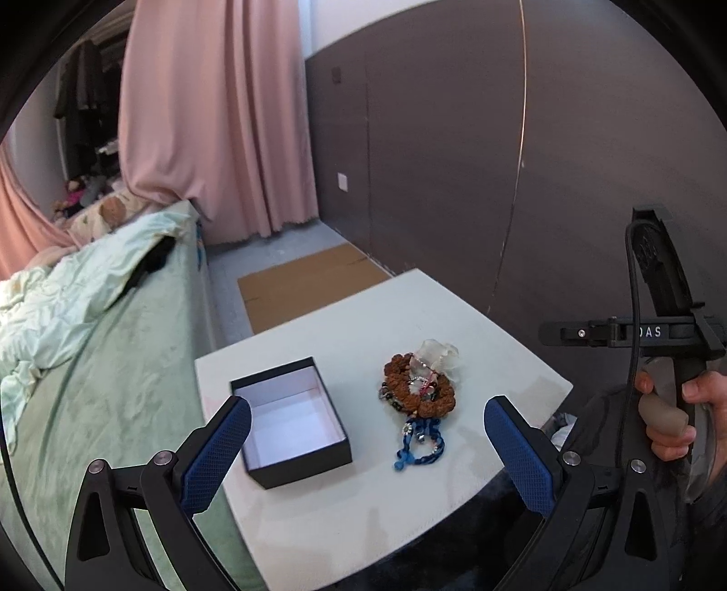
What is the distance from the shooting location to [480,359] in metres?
0.375

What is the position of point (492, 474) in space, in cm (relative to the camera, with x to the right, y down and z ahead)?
(13.7, 17.1, 24.5)

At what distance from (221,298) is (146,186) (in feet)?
2.642

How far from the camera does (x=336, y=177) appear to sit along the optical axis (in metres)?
1.474

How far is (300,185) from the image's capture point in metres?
1.615

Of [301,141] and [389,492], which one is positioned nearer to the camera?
[389,492]

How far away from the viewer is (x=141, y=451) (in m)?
0.260

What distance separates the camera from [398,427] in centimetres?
30.8

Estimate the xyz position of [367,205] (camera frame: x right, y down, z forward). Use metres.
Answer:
(0.007, -0.543, 1.305)

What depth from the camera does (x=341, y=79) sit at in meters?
1.010

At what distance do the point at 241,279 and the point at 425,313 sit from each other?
123.6 cm

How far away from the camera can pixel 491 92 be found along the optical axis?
0.511m

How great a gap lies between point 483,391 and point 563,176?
54.3 cm

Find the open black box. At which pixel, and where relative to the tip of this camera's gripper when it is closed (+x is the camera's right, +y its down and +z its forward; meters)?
(290, 419), offset (-0.092, 0.091, 0.185)

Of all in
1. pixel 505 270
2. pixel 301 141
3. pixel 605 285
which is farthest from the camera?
pixel 301 141

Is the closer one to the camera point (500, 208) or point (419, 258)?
point (500, 208)

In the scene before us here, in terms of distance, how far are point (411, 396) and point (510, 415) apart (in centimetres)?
21.3

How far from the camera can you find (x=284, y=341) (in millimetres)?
423
